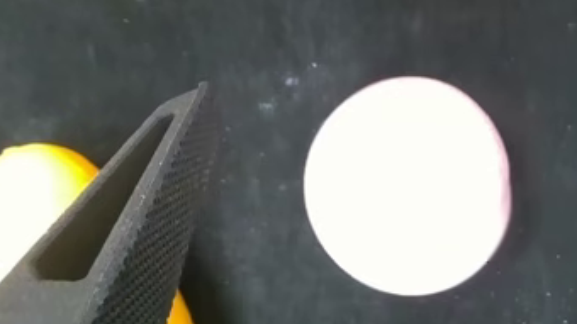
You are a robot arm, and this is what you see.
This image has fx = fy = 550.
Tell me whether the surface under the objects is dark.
Yes, the surface is dark.
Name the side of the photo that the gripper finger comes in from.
The gripper finger comes in from the lower left.
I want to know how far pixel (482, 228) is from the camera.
Roughly 15.5 cm.
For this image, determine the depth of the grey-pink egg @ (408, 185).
Roughly 15.6 cm.
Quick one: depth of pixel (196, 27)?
Roughly 19.9 cm.
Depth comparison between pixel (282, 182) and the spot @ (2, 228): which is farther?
Pixel (282, 182).
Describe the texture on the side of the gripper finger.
The side of the finger is covered in a fine, regular pattern of small bumps.
